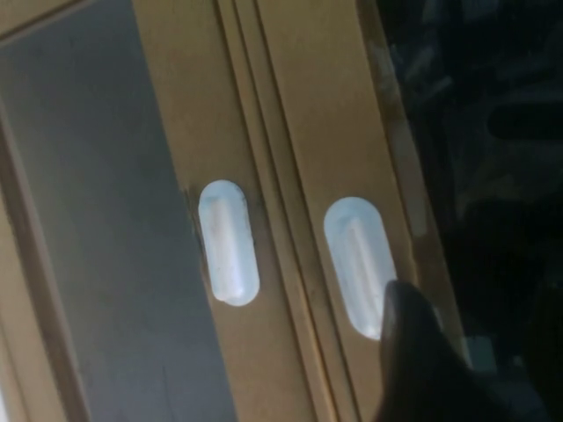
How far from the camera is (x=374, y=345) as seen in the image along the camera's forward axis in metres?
0.145

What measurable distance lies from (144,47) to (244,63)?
3.5cm

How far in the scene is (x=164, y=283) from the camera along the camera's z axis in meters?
0.181

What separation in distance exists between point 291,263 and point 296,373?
0.034m

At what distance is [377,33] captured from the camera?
0.449 ft

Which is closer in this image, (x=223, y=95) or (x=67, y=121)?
(x=223, y=95)

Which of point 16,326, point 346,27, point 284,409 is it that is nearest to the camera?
point 346,27

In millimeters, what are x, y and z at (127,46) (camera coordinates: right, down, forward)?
(-47, -55, 173)

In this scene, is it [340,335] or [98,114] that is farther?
[98,114]

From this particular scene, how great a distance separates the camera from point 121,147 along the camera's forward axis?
18.0cm

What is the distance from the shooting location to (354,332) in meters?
0.147

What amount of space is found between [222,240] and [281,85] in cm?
4.8

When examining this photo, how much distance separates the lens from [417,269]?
139mm

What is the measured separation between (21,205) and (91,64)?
0.062m

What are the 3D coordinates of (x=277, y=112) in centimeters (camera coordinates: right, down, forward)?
(0.1, -2.9, 14.7)

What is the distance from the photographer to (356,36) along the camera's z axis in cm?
13.5

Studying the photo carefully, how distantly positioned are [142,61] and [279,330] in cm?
9.5

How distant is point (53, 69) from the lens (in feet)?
0.611

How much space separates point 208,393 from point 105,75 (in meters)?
0.112

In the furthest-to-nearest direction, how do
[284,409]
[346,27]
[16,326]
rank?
[16,326] → [284,409] → [346,27]

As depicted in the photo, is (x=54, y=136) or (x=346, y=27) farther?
(x=54, y=136)

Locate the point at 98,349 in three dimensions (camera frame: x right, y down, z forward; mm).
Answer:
(-65, 49, 198)

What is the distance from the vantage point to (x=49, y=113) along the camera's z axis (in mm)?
190
